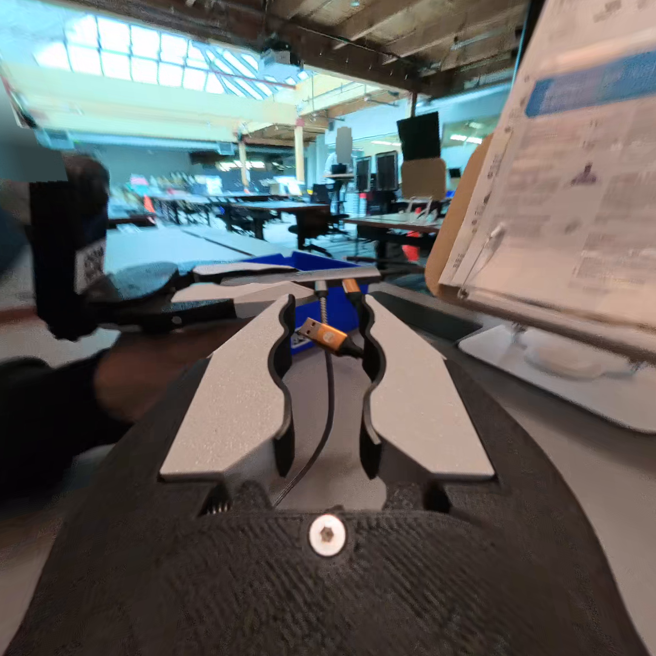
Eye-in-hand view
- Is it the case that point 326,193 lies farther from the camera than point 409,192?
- yes
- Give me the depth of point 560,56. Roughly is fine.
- The depth is 0.4 m.
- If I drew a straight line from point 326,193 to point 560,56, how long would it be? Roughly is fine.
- The distance is about 4.2 m.
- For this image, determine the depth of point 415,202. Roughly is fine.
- It's roughly 2.0 m from the lens.
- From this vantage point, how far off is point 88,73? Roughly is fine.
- 4.8 m or so.
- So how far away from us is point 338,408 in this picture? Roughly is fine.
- 0.3 m from the camera.
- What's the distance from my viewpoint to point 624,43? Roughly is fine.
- Estimated at 0.3 m.
